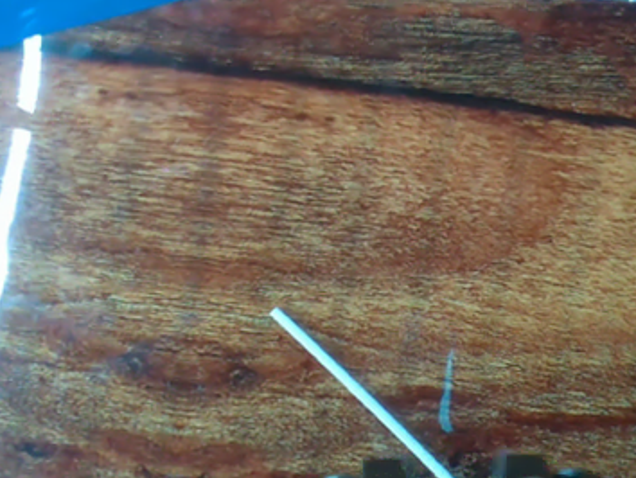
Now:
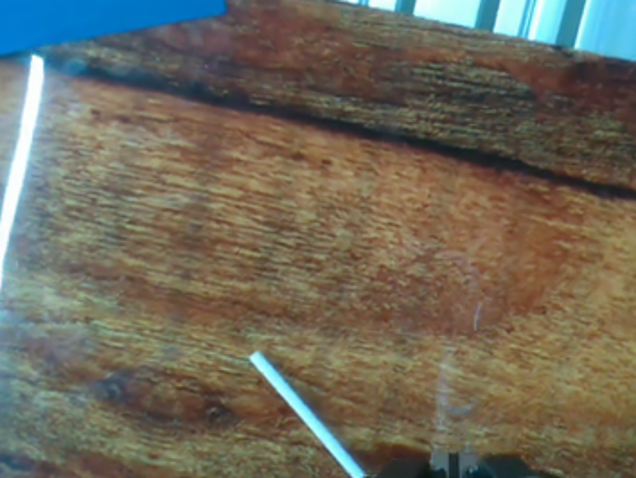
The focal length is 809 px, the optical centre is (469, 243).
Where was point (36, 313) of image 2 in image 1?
[52, 294]
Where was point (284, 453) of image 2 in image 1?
[311, 408]
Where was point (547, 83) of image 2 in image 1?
[531, 26]
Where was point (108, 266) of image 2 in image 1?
[123, 240]
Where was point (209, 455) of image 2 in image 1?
[235, 419]
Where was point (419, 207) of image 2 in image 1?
[422, 153]
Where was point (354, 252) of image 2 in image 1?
[363, 202]
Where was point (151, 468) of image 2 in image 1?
[177, 439]
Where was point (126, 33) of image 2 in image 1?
[129, 15]
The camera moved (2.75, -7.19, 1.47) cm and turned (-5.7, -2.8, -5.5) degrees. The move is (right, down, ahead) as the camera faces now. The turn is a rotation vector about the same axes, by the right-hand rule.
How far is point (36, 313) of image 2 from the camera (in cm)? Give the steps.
Match in image 1: (52, 294)
Lens distortion: small
With the camera's turn undone = (52, 294) rotated by (5.7, 2.8, 5.5) degrees = (101, 176)
Disparity in y = 176 - 313 = -137 px
Pixels from centre = 176 - 243 = -67 px
Depth = (focal length × move down - pixels from centre × move ahead) / disparity = (809 × (-7.19) - (-67) × 1.47) / (-137) = (-5816.71 - (-98.49)) / (-137) = -5718.22 / (-137) = 41.7 cm
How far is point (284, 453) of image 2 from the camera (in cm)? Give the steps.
Match in image 1: (311, 408)
Lens distortion: small
With the camera's turn undone = (311, 408) rotated by (5.7, 2.8, 5.5) degrees = (343, 311)
Disparity in y = 311 - 453 = -142 px
Pixels from centre = 311 - 243 = 68 px
Depth = (focal length × move down - pixels from centre × move ahead) / disparity = (809 × (-7.19) - 68 × 1.47) / (-142) = (-5816.71 - 99.96) / (-142) = -5916.67 / (-142) = 41.7 cm
